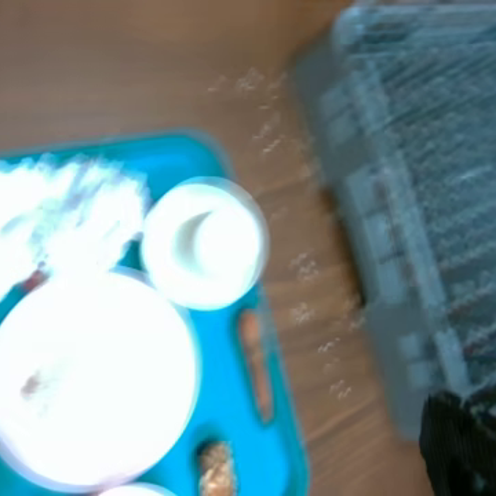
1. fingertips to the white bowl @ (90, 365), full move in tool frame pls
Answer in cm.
11 cm left / 20 cm down / 24 cm forward
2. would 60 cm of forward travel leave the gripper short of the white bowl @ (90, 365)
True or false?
false
